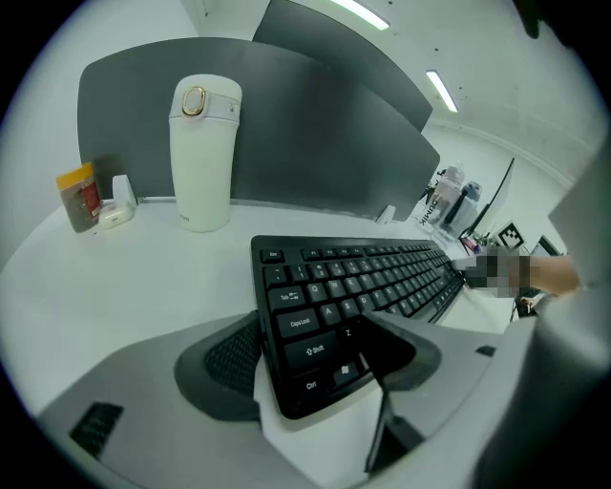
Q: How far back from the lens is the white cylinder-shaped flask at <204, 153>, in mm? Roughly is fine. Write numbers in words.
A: one hundred nineteen millimetres
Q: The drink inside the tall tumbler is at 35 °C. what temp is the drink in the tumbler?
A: 35 °C
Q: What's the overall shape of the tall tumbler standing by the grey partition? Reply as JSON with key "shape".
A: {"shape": "cylinder"}
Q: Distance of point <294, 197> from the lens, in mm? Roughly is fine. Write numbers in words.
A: two hundred sixty-six millimetres
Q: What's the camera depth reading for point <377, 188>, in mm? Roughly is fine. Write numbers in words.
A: three hundred ten millimetres
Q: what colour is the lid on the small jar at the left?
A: yellow-orange
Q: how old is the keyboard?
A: Can't tell the keyboard's age from the photo.
